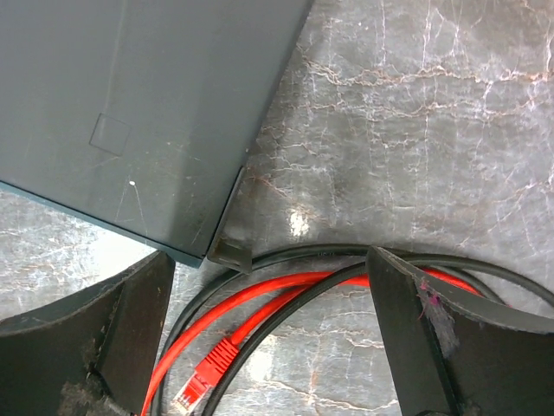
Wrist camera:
| the red plug at (209, 372) lateral offset from jaws | 32 mm to the left |
